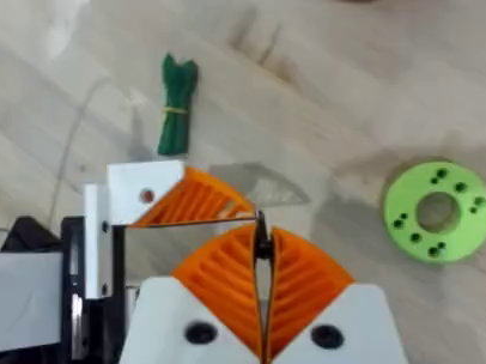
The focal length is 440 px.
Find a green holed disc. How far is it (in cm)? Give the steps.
Position in the image: (443, 244)
Endpoints: (439, 162), (439, 262)
Span in the image = 262 - 162 = 100 px
Physical span ≈ 8.8 cm
Distance = focal length * physical span / span in the image = 440 * 8.8 / 100 = 38.7 cm
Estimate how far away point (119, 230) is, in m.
0.29
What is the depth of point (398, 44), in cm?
39.6
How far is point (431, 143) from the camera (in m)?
0.40
